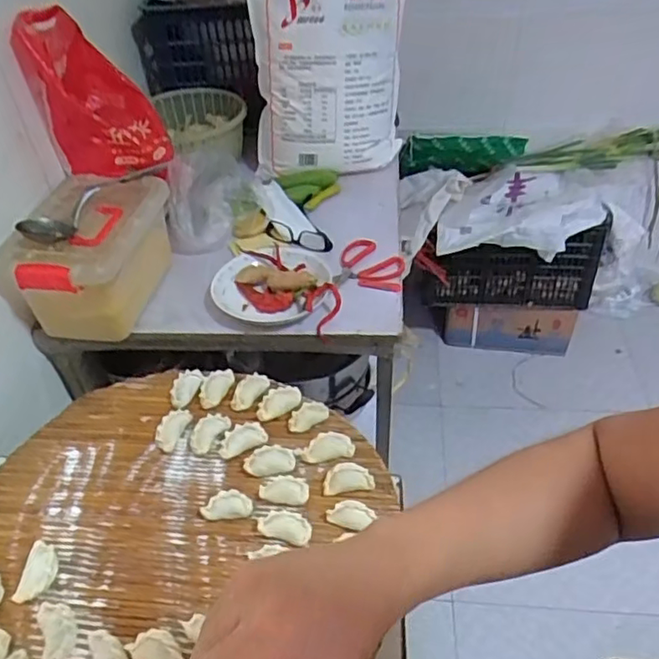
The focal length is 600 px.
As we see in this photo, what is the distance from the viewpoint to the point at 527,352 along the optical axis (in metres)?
1.955

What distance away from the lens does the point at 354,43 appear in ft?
3.944

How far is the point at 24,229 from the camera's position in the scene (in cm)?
91.6

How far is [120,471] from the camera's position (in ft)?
2.231

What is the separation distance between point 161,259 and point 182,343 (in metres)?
0.158

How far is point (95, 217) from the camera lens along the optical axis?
3.209ft

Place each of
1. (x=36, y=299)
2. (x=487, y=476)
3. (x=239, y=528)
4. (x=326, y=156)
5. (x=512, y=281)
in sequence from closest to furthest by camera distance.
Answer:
(x=487, y=476) → (x=239, y=528) → (x=36, y=299) → (x=326, y=156) → (x=512, y=281)

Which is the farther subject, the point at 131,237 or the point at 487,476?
the point at 131,237

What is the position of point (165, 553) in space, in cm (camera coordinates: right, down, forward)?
(-16.8, 23.0, 59.9)

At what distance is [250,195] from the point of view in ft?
3.910

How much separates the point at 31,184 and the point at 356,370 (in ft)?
2.175

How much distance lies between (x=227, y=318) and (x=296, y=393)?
0.931 ft

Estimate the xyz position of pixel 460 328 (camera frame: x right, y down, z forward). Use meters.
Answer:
(0.422, 0.001, 1.963)

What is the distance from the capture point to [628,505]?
1.249 ft

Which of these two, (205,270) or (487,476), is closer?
(487,476)

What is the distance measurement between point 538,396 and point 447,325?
1.170 ft

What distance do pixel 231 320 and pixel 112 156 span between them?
15.81 inches

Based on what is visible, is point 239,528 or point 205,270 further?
point 205,270

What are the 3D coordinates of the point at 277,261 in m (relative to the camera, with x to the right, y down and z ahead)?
(-0.091, -0.116, 1.062)

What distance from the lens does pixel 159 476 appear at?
2.207 ft

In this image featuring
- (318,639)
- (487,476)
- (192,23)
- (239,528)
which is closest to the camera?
(318,639)

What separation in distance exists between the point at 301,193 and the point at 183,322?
1.333 feet

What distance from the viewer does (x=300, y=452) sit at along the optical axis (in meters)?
0.686
